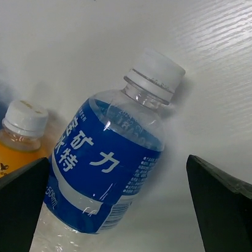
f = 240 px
How far does the hand need to go straight ahead to be even with the white cap at <157, 75>? Answer: The approach-axis offset between the TCP and the white cap at <157, 75> is 3.3 cm.
Which way is the white cap at <157, 75> from the fingertips, left or right, and how far? Answer: The side offset from the fingertips to the white cap at <157, 75> works out to 2.3 cm right.
